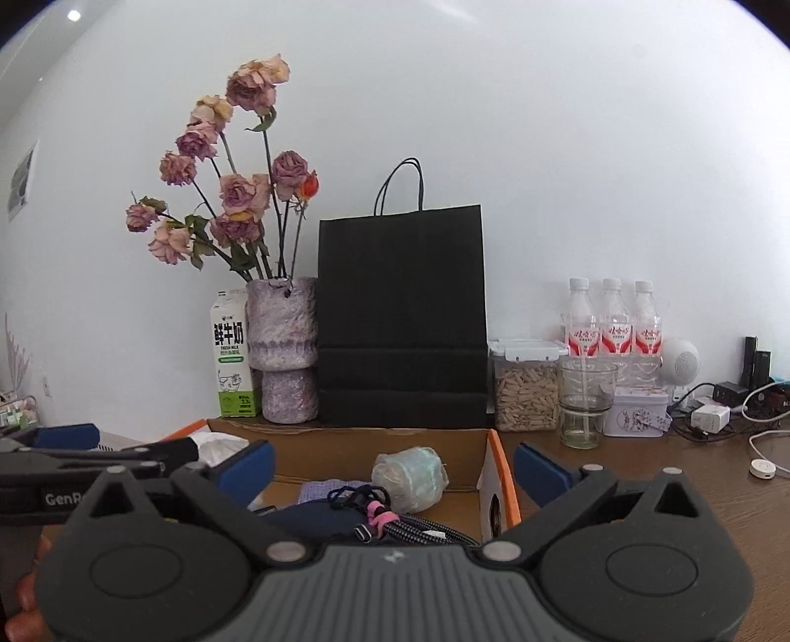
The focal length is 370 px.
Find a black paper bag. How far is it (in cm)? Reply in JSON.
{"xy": [401, 282], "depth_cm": 52.1}
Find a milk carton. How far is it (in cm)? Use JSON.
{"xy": [240, 397], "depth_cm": 62.7}
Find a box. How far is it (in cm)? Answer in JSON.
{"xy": [637, 413], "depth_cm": 43.9}
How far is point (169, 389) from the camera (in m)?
0.788
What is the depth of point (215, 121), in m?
0.442
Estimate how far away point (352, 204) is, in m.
0.615
